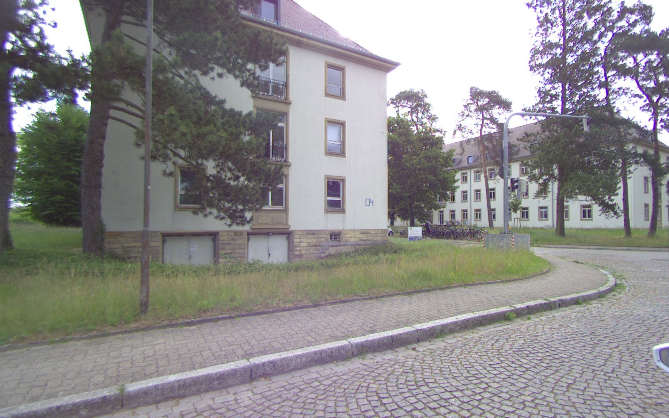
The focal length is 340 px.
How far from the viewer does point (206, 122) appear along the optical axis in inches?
351

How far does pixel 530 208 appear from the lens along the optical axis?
55.2 m

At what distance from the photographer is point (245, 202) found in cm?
1160

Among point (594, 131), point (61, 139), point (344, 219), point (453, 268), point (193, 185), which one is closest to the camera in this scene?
point (453, 268)

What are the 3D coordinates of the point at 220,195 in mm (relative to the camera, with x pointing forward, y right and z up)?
(10786, -3671, 491)

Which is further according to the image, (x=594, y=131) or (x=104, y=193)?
(x=594, y=131)

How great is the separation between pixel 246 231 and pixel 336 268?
1060 centimetres

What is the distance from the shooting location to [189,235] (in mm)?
17525

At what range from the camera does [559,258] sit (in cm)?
1391

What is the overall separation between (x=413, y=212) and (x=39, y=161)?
42.3 m

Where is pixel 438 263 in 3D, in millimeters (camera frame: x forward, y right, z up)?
(8705, 2571, -1267)

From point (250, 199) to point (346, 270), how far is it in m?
4.87

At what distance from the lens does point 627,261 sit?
1366 cm

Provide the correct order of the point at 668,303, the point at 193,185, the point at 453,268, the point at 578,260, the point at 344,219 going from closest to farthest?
the point at 668,303 < the point at 453,268 < the point at 193,185 < the point at 578,260 < the point at 344,219

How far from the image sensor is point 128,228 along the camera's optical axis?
15812 millimetres

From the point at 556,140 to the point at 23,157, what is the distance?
5667cm

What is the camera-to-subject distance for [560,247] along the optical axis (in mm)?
20502

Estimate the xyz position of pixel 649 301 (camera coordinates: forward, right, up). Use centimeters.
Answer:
(666, 607, -169)

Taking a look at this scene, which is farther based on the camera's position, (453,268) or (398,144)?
(398,144)

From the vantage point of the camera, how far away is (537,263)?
11325 mm

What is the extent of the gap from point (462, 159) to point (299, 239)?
56.3 m

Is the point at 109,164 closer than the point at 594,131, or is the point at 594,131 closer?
the point at 109,164

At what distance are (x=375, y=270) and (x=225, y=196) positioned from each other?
5687 millimetres
